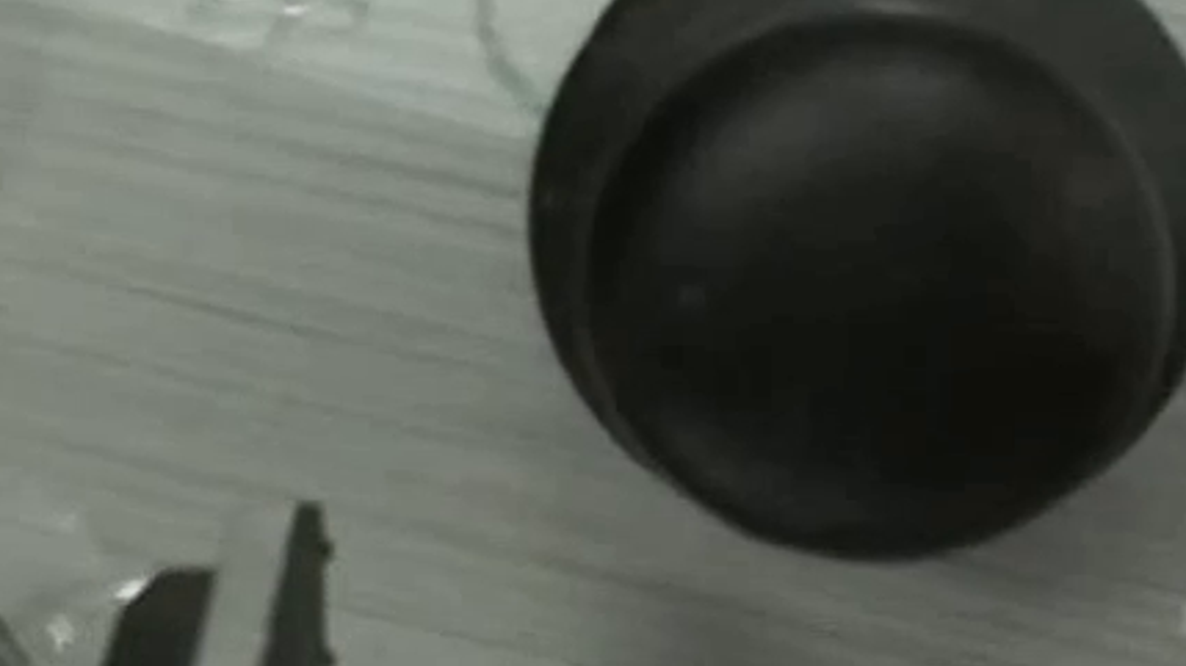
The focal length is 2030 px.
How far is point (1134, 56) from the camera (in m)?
0.162
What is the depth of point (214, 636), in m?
0.135
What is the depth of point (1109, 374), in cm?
15.5
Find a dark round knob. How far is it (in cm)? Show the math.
Pixel: (883, 147)
Endpoints: (593, 37), (1165, 404)
Size in the image = √((1165 − 593)² + (404 − 37)²) = 680 px
True size ≈ 5.5 cm
Distance = focal length × true size ÷ size in the image = 2030 × 5.5 ÷ 680 = 16.4 cm
